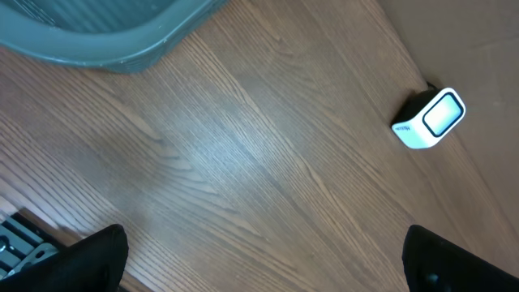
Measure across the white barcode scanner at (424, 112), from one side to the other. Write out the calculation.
Actual span ≈ 10.7 cm
Edge pixels: (411, 98), (445, 134)
Span in the image = √((445 − 411)² + (134 − 98)²) = 50 px
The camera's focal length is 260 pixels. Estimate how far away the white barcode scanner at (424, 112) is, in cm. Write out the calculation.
Depth = focal length × actual span ÷ span in the image = 260 × 10.7 ÷ 50 = 55.6 cm
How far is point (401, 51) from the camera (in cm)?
60.9
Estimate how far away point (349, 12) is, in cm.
55.0
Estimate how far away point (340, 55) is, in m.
0.546
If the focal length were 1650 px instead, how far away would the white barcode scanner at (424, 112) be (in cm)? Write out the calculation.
Depth = focal length × actual span ÷ span in the image = 1650 × 10.7 ÷ 50 = 353.1 cm
